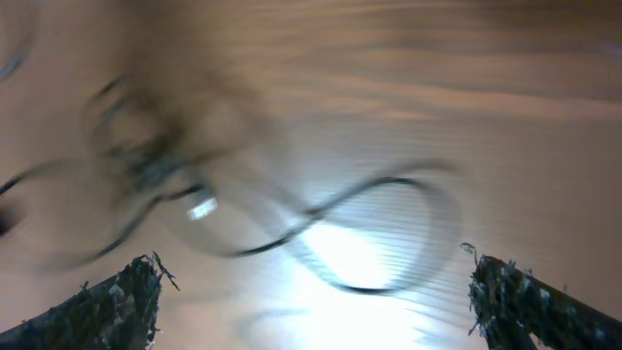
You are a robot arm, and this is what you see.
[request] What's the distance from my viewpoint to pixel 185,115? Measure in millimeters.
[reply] 302 millimeters
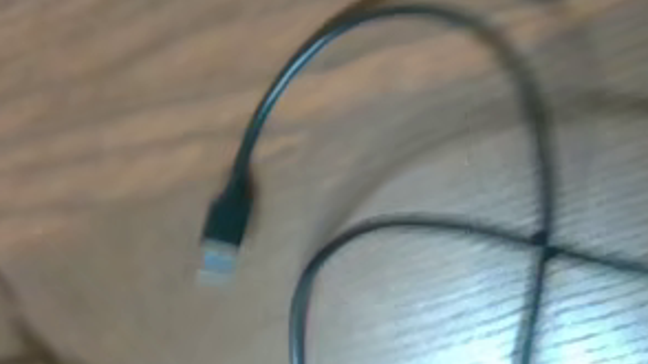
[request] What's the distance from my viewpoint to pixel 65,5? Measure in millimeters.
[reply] 306 millimeters
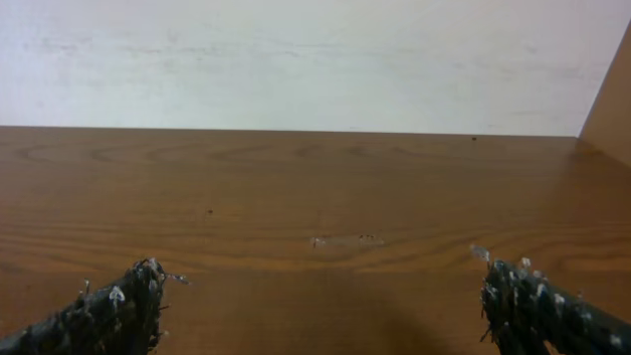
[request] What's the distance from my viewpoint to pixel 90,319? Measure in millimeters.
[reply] 67 millimeters
